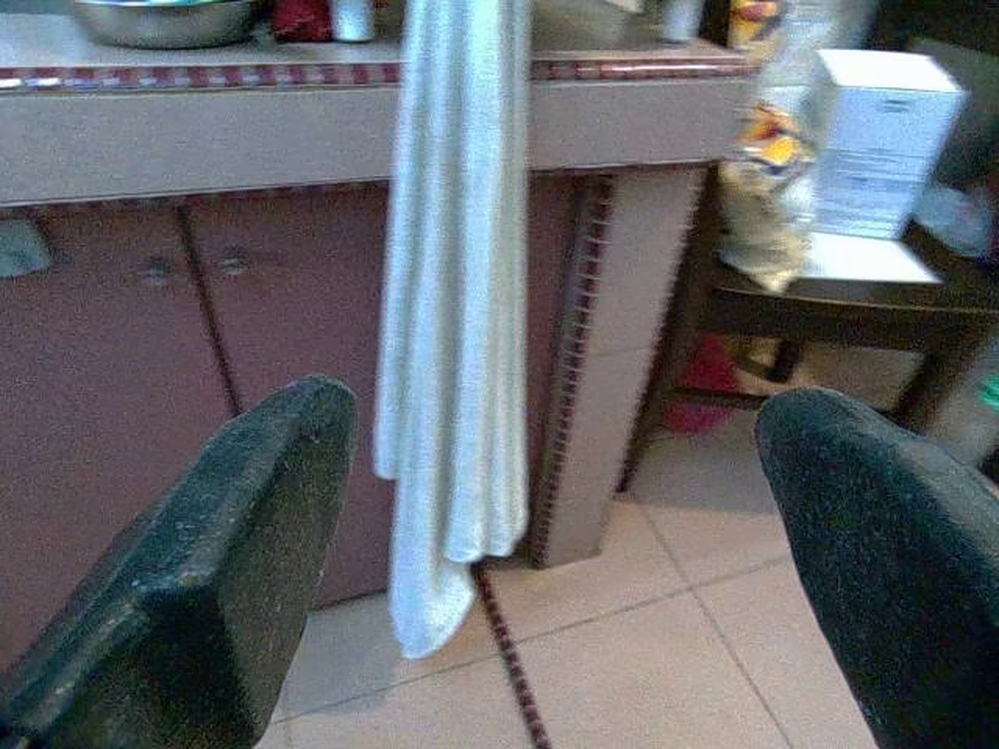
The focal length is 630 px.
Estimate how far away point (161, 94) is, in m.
0.381
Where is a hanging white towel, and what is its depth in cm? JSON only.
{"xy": [456, 312], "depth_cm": 48.4}
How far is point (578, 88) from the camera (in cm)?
45.3
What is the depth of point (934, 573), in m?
0.062
